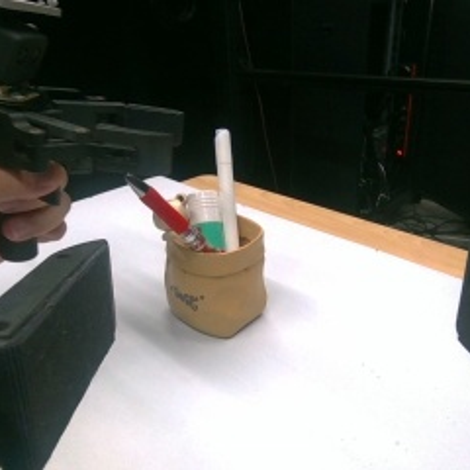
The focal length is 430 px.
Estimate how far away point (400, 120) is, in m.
2.041
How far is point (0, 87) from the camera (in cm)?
24.0
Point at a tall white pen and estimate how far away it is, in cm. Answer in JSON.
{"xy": [222, 134], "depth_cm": 36.1}
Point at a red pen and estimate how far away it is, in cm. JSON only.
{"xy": [151, 198], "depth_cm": 27.6}
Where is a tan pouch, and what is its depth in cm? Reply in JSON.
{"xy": [214, 281], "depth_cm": 31.0}
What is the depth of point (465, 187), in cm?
182.9
